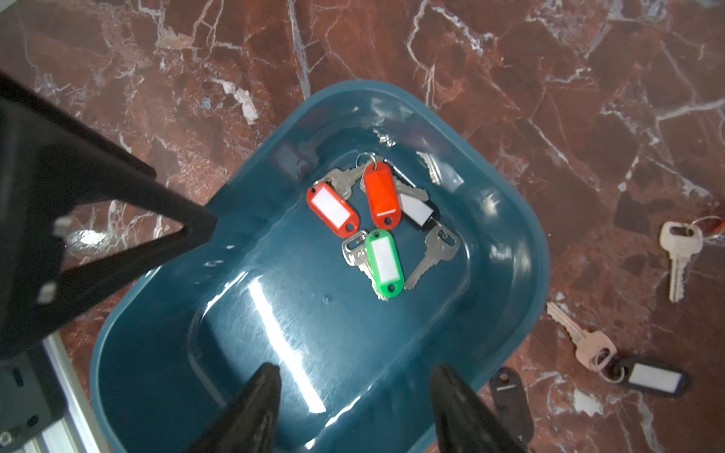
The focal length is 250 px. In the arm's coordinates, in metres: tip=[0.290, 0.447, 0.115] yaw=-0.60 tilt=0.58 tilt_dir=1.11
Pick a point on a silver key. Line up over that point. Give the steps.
Silver key: pixel (439, 250)
Where the gripper would land: (367, 315)
Offset right in the image: about 0.055 m
Offset up in the image: about 0.046 m
Image right, in the arm's axes = (cos(yaw), sin(yaw)) = (cos(-0.60), sin(-0.60)) = (0.825, -0.565)
Image up, in the arm's axes = (-sin(yaw), cos(yaw)) = (0.565, 0.825)
Move = offset right * image right + offset up * image up = 0.055 * (0.825, -0.565) + 0.046 * (0.565, 0.825) = (0.071, 0.007) m
Goal = tip + move = (0.290, 0.447) + (0.071, 0.007) = (0.361, 0.454) m
Distance to move = sqrt(0.071^2 + 0.007^2) = 0.071 m
Lined up to begin with (within 0.02 m)? 0.071 >= 0.02, so no
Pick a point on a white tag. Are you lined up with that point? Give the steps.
White tag: pixel (328, 205)
Where the gripper would land: (367, 315)
Offset right in the image: about -0.029 m
Offset up in the image: about 0.078 m
Image right, in the arm's axes = (cos(yaw), sin(yaw)) = (cos(-0.60), sin(-0.60)) = (0.825, -0.565)
Image up, in the arm's axes = (-sin(yaw), cos(yaw)) = (0.565, 0.825)
Move = offset right * image right + offset up * image up = -0.029 * (0.825, -0.565) + 0.078 * (0.565, 0.825) = (0.020, 0.081) m
Goal = tip + move = (0.290, 0.447) + (0.020, 0.081) = (0.310, 0.528) m
Distance to move = sqrt(0.020^2 + 0.081^2) = 0.083 m
Lined up (within 0.02 m)? 0.083 >= 0.02, so no
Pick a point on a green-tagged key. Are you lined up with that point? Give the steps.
Green-tagged key: pixel (378, 242)
Where the gripper would land: (367, 315)
Offset right in the image: about 0.009 m
Offset up in the image: about 0.051 m
Image right, in the arm's axes = (cos(yaw), sin(yaw)) = (cos(-0.60), sin(-0.60)) = (0.825, -0.565)
Image up, in the arm's axes = (-sin(yaw), cos(yaw)) = (0.565, 0.825)
Move = offset right * image right + offset up * image up = 0.009 * (0.825, -0.565) + 0.051 * (0.565, 0.825) = (0.036, 0.037) m
Goal = tip + move = (0.290, 0.447) + (0.036, 0.037) = (0.326, 0.484) m
Distance to move = sqrt(0.036^2 + 0.037^2) = 0.052 m
Lined up (within 0.02 m)? 0.052 >= 0.02, so no
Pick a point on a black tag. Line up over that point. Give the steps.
Black tag: pixel (650, 376)
Where the gripper would land: (367, 315)
Offset right in the image: about 0.192 m
Offset up in the image: about -0.033 m
Image right, in the arm's axes = (cos(yaw), sin(yaw)) = (cos(-0.60), sin(-0.60)) = (0.825, -0.565)
Image up, in the arm's axes = (-sin(yaw), cos(yaw)) = (0.565, 0.825)
Move = offset right * image right + offset up * image up = 0.192 * (0.825, -0.565) + (-0.033) * (0.565, 0.825) = (0.140, -0.136) m
Goal = tip + move = (0.290, 0.447) + (0.140, -0.136) = (0.430, 0.311) m
Distance to move = sqrt(0.140^2 + (-0.136)^2) = 0.195 m
Lined up to begin with (within 0.02 m)? 0.195 >= 0.02, so no
